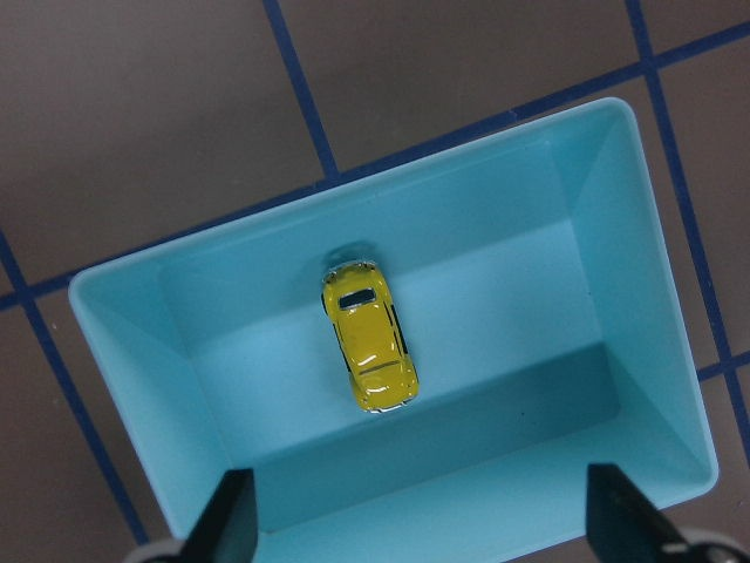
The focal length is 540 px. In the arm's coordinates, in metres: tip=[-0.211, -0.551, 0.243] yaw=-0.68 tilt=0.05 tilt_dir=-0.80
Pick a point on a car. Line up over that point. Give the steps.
Car: at (358, 302)
Where the gripper would land: (379, 336)
Error right in the picture ~ -0.014 m
Error up in the picture ~ 0.025 m
Picture right, in the arm's axes = (cos(yaw), sin(yaw)) = (cos(-0.68), sin(-0.68)) = (0.778, -0.629)
Picture up, in the arm's axes = (-sin(yaw), cos(yaw)) = (0.629, 0.778)
Move = error right * picture right + error up * picture up = -0.014 * (0.778, -0.629) + 0.025 * (0.629, 0.778) = (0.005, 0.028) m
Target = tip + move = (-0.211, -0.551) + (0.005, 0.028) = (-0.206, -0.523) m
Length of the move = sqrt(0.005**2 + 0.028**2) = 0.028 m
Lined up to begin with (within 0.02 m)? 0.028 >= 0.02, so no
